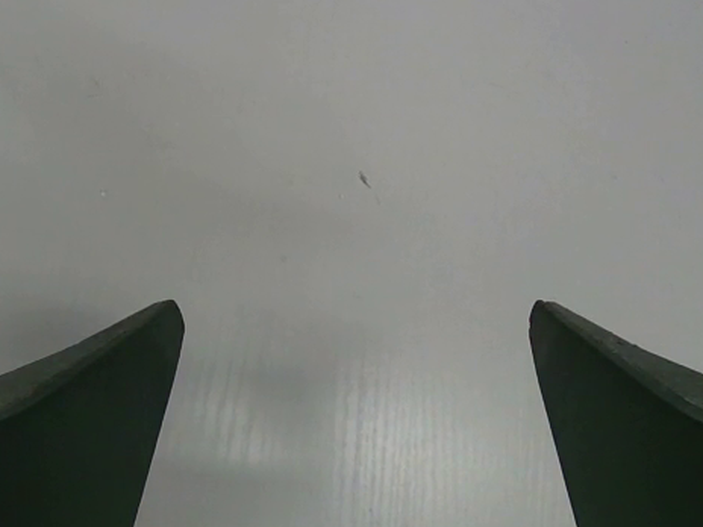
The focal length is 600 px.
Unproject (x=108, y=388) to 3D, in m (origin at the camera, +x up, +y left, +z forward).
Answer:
(-0.023, 0.044, 0.109)

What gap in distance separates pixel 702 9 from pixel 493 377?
0.833 ft

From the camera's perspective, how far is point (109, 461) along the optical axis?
110 millimetres

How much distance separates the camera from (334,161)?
0.802 ft

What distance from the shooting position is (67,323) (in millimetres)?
204

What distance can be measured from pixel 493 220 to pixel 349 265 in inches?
2.76

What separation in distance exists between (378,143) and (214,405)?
0.12 m

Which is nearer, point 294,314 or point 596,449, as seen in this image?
point 596,449

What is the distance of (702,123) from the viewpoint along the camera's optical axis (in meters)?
0.31

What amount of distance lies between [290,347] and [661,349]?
17.3cm

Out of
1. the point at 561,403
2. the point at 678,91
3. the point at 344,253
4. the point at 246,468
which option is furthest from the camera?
the point at 678,91

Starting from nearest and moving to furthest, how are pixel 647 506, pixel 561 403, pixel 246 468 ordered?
pixel 647 506 → pixel 561 403 → pixel 246 468

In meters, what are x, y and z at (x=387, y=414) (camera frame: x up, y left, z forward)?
(-0.058, -0.014, 0.229)

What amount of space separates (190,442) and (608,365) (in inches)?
5.95

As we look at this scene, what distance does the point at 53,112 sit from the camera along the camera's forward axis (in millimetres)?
217

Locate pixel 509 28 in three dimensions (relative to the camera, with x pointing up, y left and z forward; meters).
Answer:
(0.115, -0.078, 0.286)

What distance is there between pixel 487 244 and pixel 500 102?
0.07 metres

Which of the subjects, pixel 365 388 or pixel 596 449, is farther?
pixel 365 388

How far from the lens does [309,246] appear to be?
0.23 metres

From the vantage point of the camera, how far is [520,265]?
0.852 ft

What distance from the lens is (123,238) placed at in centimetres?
21.5

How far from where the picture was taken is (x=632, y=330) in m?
0.27
